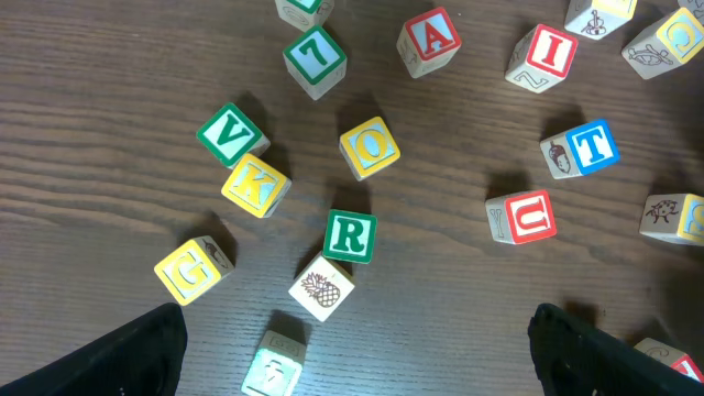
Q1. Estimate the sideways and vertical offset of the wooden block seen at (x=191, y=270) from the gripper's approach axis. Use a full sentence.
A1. Move the gripper 97 mm to the left and 61 mm down.

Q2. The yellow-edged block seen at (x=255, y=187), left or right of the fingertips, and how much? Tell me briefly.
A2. From here, 60 mm to the left.

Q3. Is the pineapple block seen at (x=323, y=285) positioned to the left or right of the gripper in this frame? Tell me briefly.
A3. Left, as far as I can tell.

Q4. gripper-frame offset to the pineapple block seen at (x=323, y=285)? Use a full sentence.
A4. Move the gripper 18 mm to the left, 72 mm down and 102 mm forward.

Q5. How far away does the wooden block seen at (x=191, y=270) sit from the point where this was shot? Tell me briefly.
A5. 214 mm or so.

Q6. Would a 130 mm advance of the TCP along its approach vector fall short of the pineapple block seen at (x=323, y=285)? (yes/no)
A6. no

